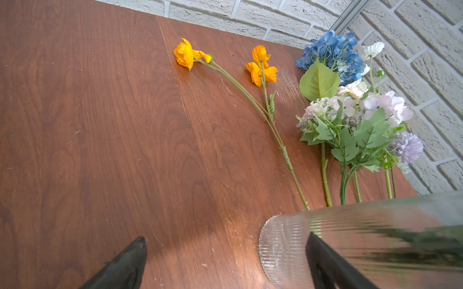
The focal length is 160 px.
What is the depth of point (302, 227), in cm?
17.4
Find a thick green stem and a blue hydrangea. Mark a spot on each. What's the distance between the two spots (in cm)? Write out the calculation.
Thick green stem: at (389, 192), depth: about 38.1 cm
Blue hydrangea: at (333, 49), depth: about 45.0 cm
Offset across the image: about 36.4 cm
Depth offset = 45.0 - 38.1 = 6.9 cm
Total distance = sqrt(offset across the image^2 + depth offset^2) = sqrt(36.4^2 + 6.9^2) = 37.0 cm
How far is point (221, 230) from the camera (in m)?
0.21
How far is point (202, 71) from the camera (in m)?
0.33
